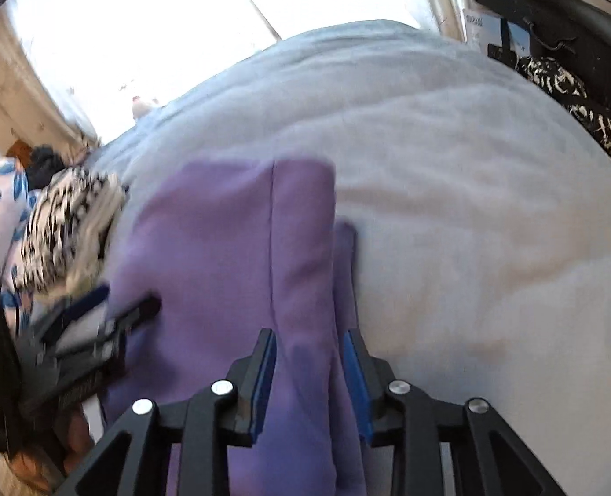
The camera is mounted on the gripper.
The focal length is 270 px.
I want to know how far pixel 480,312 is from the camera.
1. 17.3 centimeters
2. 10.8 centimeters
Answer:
1. 17.3 centimeters
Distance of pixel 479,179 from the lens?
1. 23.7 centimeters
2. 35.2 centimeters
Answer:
1. 23.7 centimeters
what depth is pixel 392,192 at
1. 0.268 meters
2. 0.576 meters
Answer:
1. 0.268 meters
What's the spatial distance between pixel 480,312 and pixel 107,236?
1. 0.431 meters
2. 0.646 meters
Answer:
2. 0.646 meters
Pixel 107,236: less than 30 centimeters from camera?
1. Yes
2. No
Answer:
2. No
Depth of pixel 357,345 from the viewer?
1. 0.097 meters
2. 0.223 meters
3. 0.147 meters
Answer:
1. 0.097 meters
